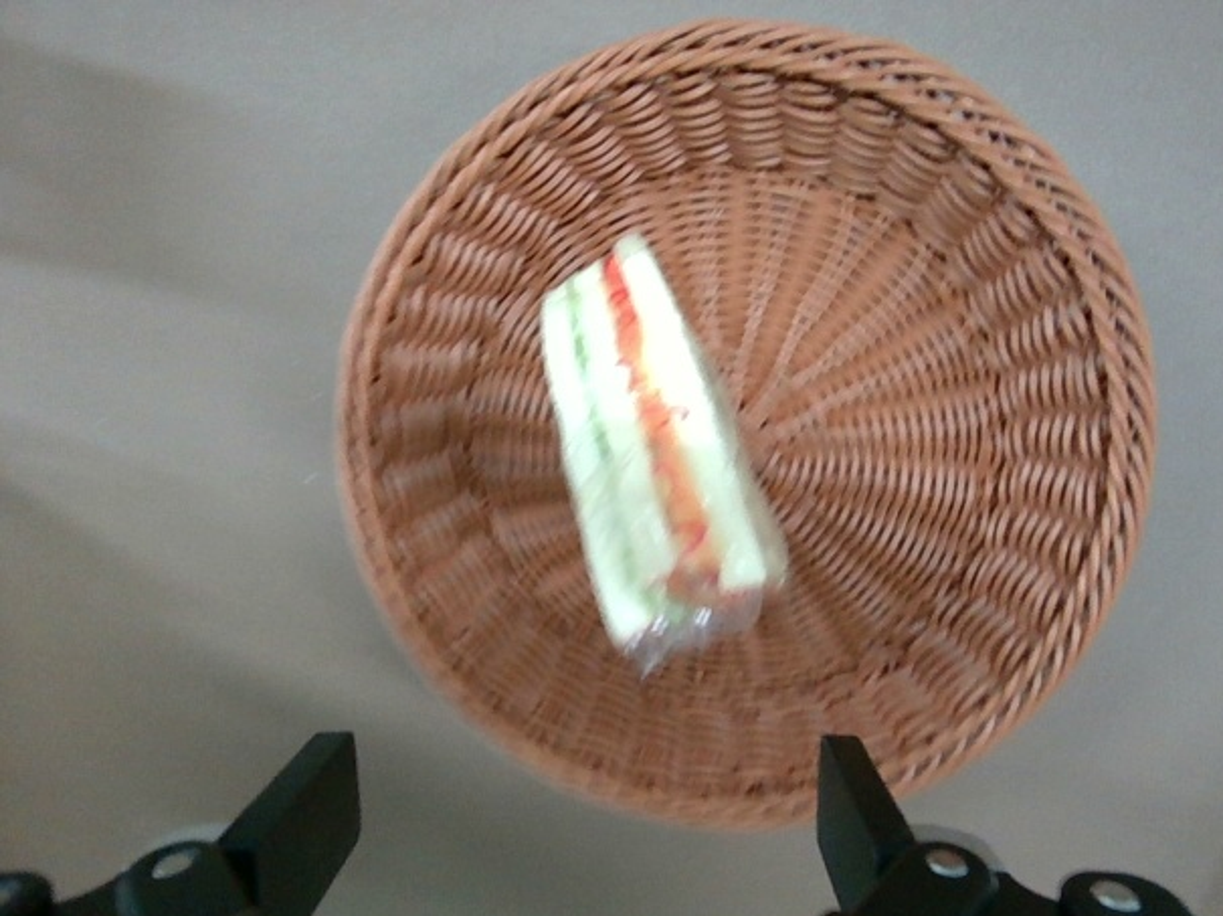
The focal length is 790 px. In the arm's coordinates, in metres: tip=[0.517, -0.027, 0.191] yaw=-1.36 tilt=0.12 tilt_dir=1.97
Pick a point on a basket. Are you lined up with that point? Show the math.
Basket: at (973, 263)
Spot straight below the gripper: (631, 646)
Offset right in the picture ≈ 0.116 m
Offset up in the picture ≈ 0.111 m
Picture right, in the arm's axes = (cos(yaw), sin(yaw)) = (cos(-1.36), sin(-1.36)) = (0.209, -0.978)
Picture up, in the arm's axes = (-sin(yaw), cos(yaw)) = (0.978, 0.209)
Move = offset right * picture right + offset up * picture up = 0.116 * (0.209, -0.978) + 0.111 * (0.978, 0.209) = (0.133, -0.090) m
New position = tip + move = (0.517, -0.027) + (0.133, -0.090) = (0.650, -0.117) m
Length of the move = sqrt(0.133^2 + (-0.090)^2) = 0.161 m
Lined up (within 0.02 m)? 0.161 >= 0.02, so no
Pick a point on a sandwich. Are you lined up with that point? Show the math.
Sandwich: at (653, 474)
Spot straight below the gripper: (631, 646)
Offset right in the picture ≈ 0.005 m
Offset up in the picture ≈ 0.045 m
Picture right, in the arm's axes = (cos(yaw), sin(yaw)) = (cos(-1.36), sin(-1.36)) = (0.209, -0.978)
Picture up, in the arm's axes = (-sin(yaw), cos(yaw)) = (0.978, 0.209)
Move = offset right * picture right + offset up * picture up = 0.005 * (0.209, -0.978) + 0.045 * (0.978, 0.209) = (0.045, 0.005) m
New position = tip + move = (0.517, -0.027) + (0.045, 0.005) = (0.562, -0.022) m
Length of the move = sqrt(0.045^2 + 0.005^2) = 0.045 m
Lined up (within 0.02 m)? 0.045 >= 0.02, so no
